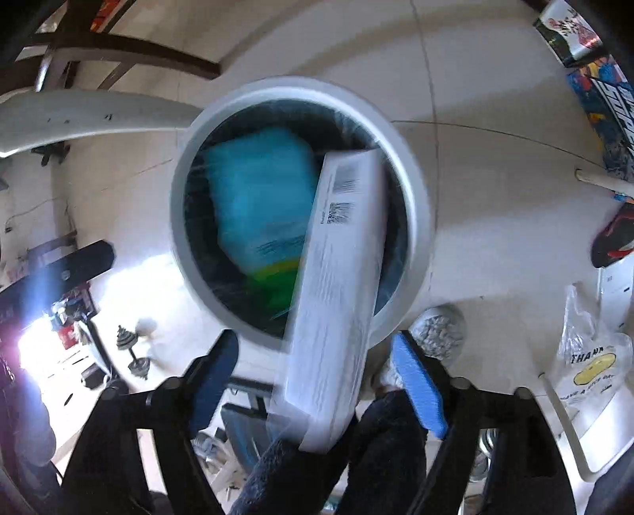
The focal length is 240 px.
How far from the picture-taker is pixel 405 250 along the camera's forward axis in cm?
16.7

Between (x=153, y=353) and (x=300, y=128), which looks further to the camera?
(x=153, y=353)

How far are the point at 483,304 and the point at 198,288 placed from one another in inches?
18.75

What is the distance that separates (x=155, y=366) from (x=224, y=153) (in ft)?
4.06

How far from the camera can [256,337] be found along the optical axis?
0.783 feet

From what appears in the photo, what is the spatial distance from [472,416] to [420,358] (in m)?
0.04

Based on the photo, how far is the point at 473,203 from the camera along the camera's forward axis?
0.34 metres

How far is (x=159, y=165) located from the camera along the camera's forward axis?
535 mm

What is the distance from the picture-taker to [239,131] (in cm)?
19.7

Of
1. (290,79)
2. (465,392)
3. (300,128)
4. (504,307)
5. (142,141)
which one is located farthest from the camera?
(142,141)

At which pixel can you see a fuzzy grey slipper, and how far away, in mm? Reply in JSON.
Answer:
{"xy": [440, 329], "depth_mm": 385}

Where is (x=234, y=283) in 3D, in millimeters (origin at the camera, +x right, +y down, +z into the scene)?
(-94, 13, 273)

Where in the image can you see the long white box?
(337, 285)

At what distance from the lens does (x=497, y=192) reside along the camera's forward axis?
0.32 metres

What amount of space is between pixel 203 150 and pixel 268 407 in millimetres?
725

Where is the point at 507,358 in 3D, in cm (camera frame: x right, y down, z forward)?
(43.4, 19.8, 40.1)

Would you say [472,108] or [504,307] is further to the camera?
[504,307]

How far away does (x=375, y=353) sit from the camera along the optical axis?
1.611 ft

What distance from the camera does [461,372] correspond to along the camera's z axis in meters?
0.45

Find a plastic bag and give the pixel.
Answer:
(594,365)
